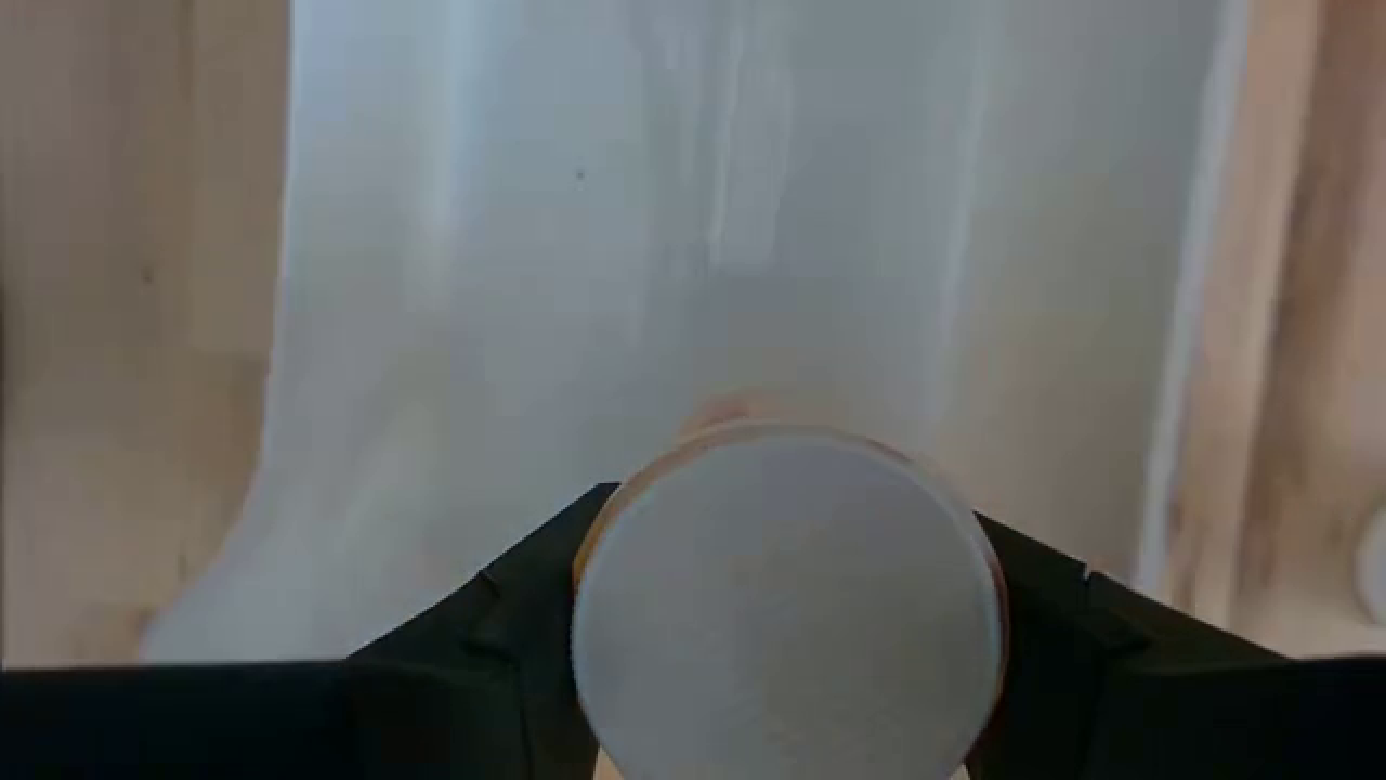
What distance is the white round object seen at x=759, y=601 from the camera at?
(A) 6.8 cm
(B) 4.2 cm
(A) 6.8 cm

